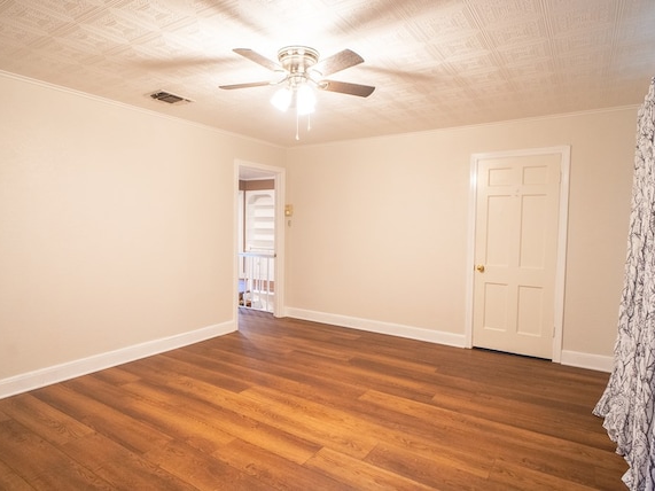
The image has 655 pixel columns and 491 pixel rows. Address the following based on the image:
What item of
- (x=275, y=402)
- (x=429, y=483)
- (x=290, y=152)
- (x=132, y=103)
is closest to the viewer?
(x=429, y=483)

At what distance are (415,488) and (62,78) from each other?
3.88m

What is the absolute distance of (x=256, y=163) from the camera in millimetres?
5176

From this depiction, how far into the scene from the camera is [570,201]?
384cm

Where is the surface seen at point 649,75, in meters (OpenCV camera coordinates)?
(2.40, -1.27, 2.78)

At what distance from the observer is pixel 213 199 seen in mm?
4626

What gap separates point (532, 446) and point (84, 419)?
10.2 feet

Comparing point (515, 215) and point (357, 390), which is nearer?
point (357, 390)

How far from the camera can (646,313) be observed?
79.6 inches

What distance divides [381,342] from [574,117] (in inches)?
127

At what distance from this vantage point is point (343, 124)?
4.26 m

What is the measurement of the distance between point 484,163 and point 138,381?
13.9 feet

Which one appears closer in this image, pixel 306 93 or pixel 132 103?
pixel 306 93

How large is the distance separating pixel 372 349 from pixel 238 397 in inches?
71.2

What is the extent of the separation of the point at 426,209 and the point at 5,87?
422 centimetres

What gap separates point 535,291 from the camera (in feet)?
13.3

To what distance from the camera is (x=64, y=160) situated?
327 centimetres

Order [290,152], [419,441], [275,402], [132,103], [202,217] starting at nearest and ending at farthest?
1. [419,441]
2. [275,402]
3. [132,103]
4. [202,217]
5. [290,152]

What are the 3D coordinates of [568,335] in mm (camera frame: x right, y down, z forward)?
(2521, 942, 3903)

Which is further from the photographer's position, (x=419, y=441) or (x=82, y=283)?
(x=82, y=283)

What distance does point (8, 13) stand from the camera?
205cm

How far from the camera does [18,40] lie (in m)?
2.37

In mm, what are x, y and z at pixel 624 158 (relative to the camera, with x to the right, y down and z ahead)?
(2851, -832, 3583)
